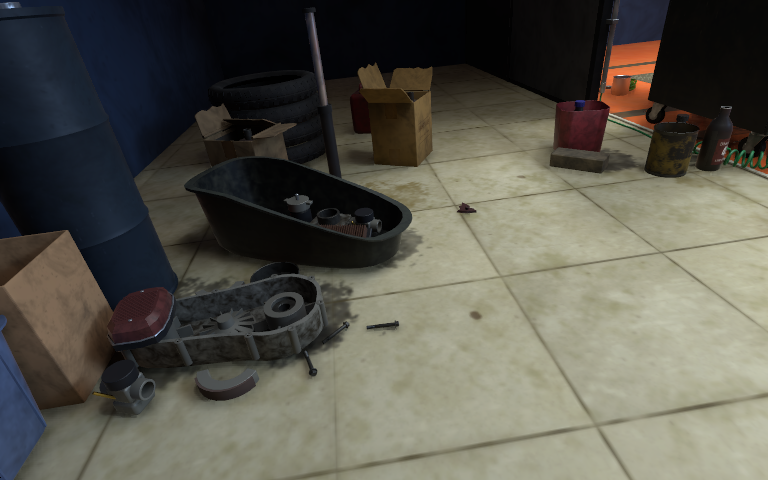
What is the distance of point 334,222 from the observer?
1.144 meters

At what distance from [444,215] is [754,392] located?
801 mm

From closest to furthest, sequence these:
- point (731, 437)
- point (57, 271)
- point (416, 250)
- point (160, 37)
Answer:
point (731, 437)
point (57, 271)
point (416, 250)
point (160, 37)

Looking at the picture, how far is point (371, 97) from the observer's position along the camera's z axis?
154.0cm

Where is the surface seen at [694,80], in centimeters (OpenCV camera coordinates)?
(116.6, -59.9, 155.4)

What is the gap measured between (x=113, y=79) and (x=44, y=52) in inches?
50.70

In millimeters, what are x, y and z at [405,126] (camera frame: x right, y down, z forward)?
(82, -434, 1580)

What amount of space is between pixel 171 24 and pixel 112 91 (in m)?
1.056

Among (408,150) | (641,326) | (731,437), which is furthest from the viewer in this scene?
(408,150)

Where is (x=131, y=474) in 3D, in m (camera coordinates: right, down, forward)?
(-0.389, 0.361, 0.637)

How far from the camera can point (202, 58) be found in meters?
3.077

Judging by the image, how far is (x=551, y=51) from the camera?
2.262 metres

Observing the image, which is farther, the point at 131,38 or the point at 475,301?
the point at 131,38

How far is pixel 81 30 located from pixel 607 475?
216.0 centimetres

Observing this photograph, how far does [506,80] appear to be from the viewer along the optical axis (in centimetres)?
292.7

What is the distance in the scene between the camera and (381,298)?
0.952 metres

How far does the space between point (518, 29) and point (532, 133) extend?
1.144 metres

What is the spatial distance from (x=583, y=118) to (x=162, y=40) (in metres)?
2.307

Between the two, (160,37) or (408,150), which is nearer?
(408,150)

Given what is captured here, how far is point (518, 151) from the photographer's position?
5.553 feet

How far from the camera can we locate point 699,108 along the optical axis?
154.9 cm

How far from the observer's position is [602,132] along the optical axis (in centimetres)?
152.8

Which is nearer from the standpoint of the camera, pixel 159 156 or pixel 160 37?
pixel 159 156
